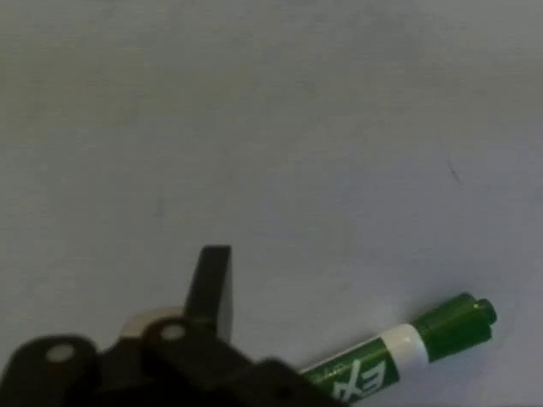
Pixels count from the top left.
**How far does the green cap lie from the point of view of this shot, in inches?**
Measured from the camera, the green cap is 8.6 inches away.

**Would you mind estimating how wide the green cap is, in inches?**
To grasp the green cap, the gripper must open about 0.7 inches.

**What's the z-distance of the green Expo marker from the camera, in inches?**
The green Expo marker sits 8.3 inches from the camera.

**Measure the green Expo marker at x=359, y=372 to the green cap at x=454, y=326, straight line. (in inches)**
Measured in 3D, the distance from the green Expo marker at x=359, y=372 to the green cap at x=454, y=326 is 1.5 inches.

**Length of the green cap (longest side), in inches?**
End to end, the green cap spans about 1.1 inches.

